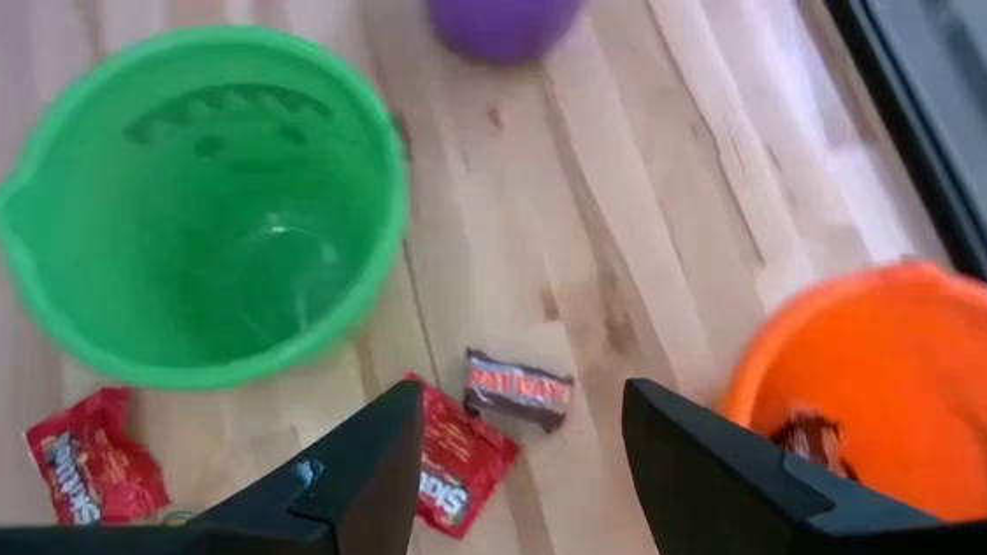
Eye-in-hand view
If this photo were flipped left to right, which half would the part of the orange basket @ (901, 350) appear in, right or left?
left
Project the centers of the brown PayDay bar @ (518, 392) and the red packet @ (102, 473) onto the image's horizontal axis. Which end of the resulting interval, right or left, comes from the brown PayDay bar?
right
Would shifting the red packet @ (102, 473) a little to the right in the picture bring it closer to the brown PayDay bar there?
yes
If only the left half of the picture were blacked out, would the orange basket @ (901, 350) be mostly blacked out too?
no
